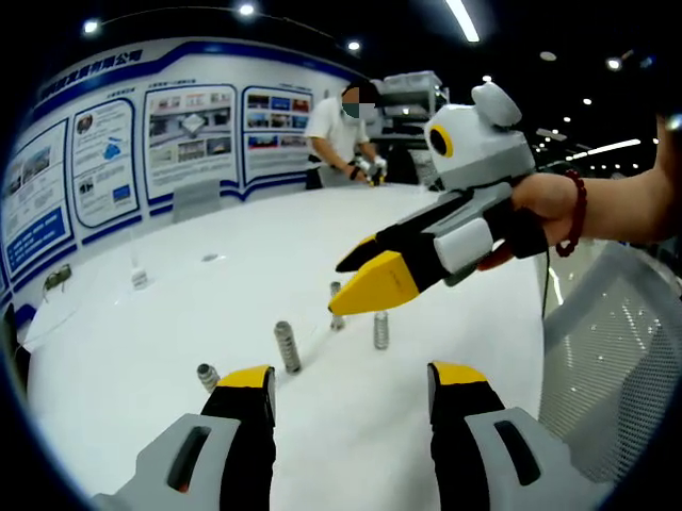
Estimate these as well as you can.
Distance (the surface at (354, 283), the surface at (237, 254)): 41.8 cm
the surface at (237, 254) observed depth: 45.6 cm
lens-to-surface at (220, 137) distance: 169.4 cm
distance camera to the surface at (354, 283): 11.8 cm
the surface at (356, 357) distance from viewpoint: 21.5 cm
